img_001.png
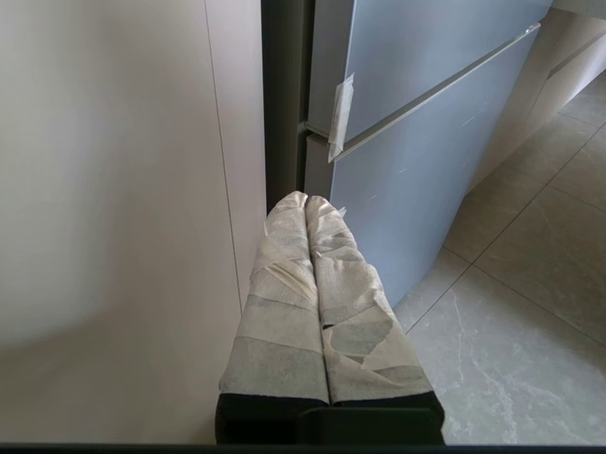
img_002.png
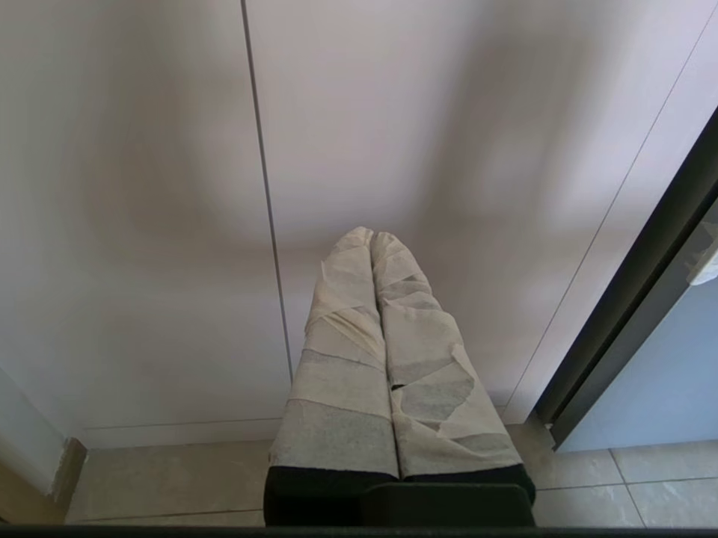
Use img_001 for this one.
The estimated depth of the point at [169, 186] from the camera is 441 mm.
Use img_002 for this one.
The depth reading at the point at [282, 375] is 900 mm.
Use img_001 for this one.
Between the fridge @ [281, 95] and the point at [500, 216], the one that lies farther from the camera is the point at [500, 216].
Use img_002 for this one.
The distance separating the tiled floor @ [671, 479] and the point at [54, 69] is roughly 1349 mm.
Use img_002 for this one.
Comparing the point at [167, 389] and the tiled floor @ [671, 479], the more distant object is the tiled floor @ [671, 479].
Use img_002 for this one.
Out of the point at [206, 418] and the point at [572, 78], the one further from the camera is the point at [206, 418].
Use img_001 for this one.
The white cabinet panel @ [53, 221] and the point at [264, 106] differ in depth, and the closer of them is the white cabinet panel @ [53, 221].
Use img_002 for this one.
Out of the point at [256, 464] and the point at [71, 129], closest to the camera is the point at [71, 129].
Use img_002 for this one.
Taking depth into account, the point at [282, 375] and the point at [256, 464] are 289 mm apart.
